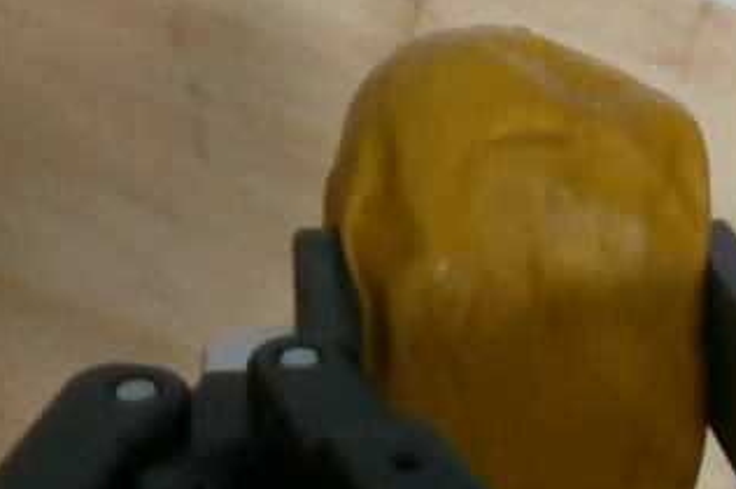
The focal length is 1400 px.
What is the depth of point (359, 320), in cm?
16.9
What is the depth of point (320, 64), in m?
0.323
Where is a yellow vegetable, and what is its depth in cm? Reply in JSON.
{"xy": [529, 254], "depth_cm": 16.9}
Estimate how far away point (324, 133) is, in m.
0.321
